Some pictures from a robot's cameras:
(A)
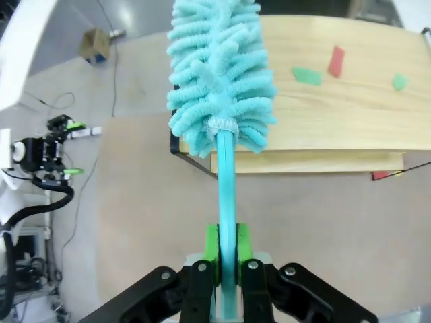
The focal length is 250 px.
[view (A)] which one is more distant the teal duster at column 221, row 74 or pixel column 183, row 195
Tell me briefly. Farther: pixel column 183, row 195
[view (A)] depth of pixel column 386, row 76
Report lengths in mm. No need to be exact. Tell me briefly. Looks like 223 mm.
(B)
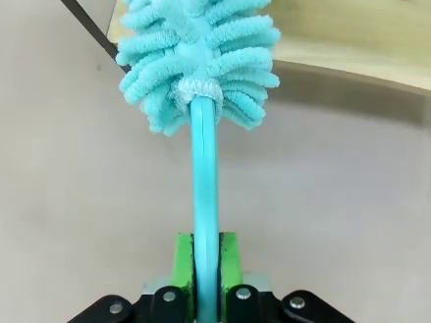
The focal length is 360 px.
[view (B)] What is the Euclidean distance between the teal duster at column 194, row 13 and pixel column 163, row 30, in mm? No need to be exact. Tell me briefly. About 14 mm.
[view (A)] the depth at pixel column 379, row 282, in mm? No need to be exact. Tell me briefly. About 451 mm from the camera.
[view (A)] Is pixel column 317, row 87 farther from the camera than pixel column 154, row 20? no
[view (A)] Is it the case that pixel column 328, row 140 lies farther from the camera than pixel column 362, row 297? no
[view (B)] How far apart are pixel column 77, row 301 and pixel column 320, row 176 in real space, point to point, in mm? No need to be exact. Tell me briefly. Straight line: 355 mm.
